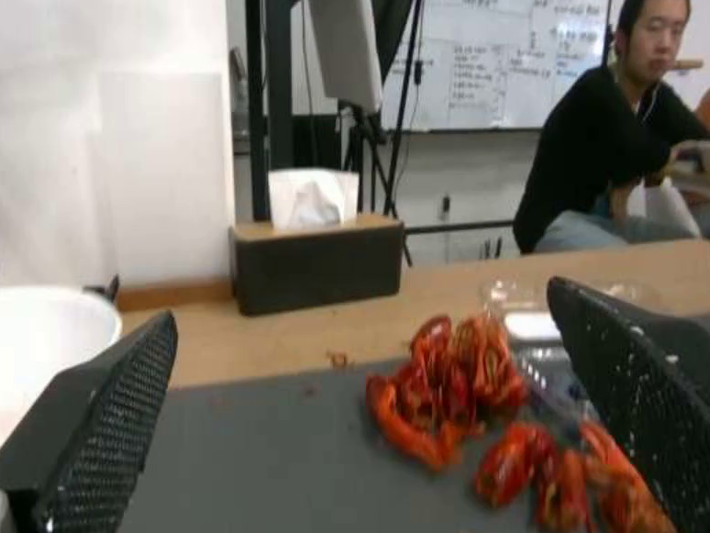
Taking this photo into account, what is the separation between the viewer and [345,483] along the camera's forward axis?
0.320 metres

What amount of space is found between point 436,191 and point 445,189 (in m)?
0.063

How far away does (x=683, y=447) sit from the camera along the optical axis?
0.081 metres

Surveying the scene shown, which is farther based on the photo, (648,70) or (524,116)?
(524,116)

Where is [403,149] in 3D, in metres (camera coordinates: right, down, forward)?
(0.284, -0.528, 2.735)

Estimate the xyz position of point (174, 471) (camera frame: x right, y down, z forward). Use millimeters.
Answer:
(-135, 115, 323)

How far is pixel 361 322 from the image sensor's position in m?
0.556

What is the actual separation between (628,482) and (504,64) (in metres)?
2.579

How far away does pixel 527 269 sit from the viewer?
2.449ft

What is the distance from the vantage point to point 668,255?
2.676ft

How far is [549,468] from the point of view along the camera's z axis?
31.4 cm

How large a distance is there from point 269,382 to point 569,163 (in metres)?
1.644

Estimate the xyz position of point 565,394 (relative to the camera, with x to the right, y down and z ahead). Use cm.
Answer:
(17.5, 8.1, 38.6)

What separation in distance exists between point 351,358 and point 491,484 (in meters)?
0.200

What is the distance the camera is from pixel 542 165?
184.2 cm

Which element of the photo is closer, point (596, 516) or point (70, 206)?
point (596, 516)

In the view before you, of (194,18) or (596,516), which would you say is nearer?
(596,516)

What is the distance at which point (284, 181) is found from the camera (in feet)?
1.974

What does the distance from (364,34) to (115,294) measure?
0.797m

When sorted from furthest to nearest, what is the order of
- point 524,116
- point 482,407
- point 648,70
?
1. point 524,116
2. point 648,70
3. point 482,407

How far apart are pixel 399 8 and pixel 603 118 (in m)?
0.865

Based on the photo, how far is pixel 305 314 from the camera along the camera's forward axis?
1.875 ft

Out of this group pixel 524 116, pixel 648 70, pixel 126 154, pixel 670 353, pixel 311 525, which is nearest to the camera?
pixel 670 353
